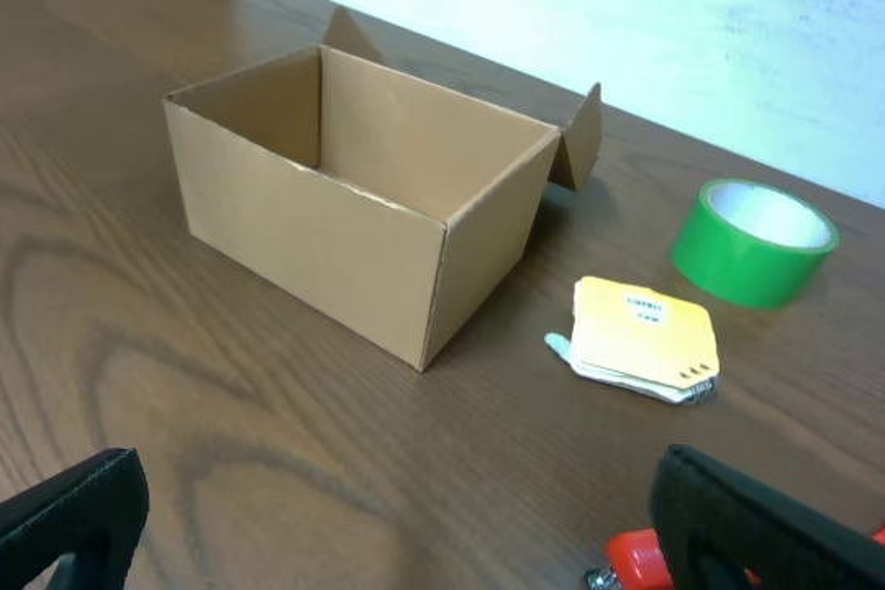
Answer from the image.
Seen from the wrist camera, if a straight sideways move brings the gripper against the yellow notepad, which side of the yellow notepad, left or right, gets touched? Left
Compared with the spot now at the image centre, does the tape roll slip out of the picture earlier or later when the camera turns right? Later
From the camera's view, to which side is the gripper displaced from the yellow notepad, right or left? Left
